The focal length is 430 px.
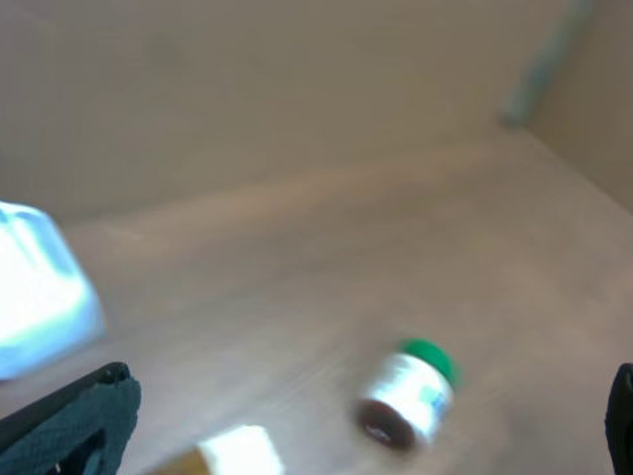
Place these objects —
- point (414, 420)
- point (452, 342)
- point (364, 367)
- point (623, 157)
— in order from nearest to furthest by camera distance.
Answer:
1. point (414, 420)
2. point (364, 367)
3. point (452, 342)
4. point (623, 157)

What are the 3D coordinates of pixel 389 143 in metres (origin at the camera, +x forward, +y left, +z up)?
(0.695, -0.121, 0.155)

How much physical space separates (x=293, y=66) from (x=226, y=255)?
0.235 meters

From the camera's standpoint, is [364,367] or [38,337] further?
[364,367]

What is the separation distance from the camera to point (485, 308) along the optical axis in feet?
1.758

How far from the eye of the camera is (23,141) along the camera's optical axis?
424 millimetres

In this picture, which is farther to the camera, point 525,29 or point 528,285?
point 525,29

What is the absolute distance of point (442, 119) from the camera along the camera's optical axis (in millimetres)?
719

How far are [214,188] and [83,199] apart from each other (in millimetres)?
151

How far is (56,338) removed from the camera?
388mm

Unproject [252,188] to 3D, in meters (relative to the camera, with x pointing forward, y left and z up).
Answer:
(0.606, 0.087, 0.069)

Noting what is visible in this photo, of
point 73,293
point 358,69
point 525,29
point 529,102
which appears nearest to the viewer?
point 73,293

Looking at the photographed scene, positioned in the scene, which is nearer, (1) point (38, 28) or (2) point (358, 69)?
(1) point (38, 28)

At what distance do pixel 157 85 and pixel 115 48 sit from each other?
5.1 cm

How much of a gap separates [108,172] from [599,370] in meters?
0.627

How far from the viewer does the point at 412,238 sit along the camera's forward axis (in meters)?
0.599

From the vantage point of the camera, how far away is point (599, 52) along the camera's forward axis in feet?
2.375

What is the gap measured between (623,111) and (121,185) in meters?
0.815

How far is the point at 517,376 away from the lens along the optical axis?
476 millimetres

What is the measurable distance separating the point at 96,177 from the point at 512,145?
73.6 cm

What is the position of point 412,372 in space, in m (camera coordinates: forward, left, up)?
(0.381, -0.087, -0.122)

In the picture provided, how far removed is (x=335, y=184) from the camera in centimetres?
64.6

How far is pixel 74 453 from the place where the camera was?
0.083 meters
